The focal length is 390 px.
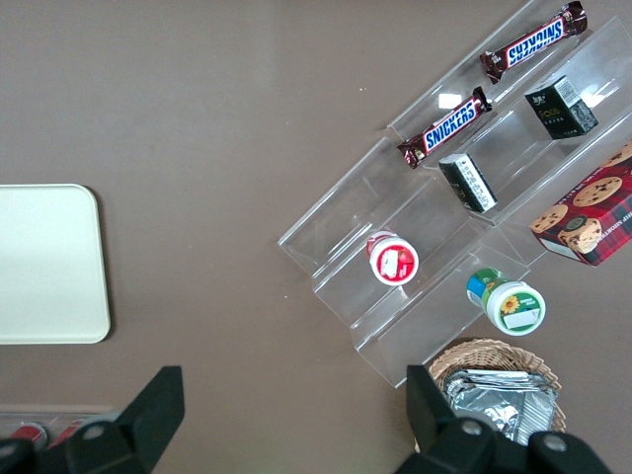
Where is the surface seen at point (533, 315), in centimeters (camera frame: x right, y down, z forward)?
(19.9, 7.7, 37.1)

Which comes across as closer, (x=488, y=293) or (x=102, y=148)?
(x=488, y=293)

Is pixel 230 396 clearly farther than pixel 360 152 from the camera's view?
Yes

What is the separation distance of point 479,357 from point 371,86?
0.455 metres

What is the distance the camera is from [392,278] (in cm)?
41.0

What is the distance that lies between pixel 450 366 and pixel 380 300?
162 mm

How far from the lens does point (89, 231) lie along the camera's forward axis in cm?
61.3

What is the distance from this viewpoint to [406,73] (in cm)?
57.3

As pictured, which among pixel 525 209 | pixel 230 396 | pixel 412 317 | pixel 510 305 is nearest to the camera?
pixel 510 305

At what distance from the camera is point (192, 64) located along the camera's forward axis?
0.573 meters

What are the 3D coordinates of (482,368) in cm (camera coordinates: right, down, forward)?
(25.3, 21.3, 62.3)

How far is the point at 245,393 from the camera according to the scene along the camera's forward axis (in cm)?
65.3

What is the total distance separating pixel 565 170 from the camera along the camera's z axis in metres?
0.510

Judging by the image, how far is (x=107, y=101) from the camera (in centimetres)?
58.4

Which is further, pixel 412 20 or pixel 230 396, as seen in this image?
pixel 230 396

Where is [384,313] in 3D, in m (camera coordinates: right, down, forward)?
(0.092, 0.117, 0.577)

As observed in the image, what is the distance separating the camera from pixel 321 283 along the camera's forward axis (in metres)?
0.576

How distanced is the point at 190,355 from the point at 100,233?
24.0 centimetres

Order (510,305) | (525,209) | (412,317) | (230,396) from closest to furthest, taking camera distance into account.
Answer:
(510,305), (412,317), (525,209), (230,396)

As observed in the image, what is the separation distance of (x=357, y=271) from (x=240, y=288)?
0.622 feet

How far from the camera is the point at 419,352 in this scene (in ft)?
1.805

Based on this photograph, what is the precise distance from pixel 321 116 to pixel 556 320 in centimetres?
49.5

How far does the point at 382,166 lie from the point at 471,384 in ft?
1.166
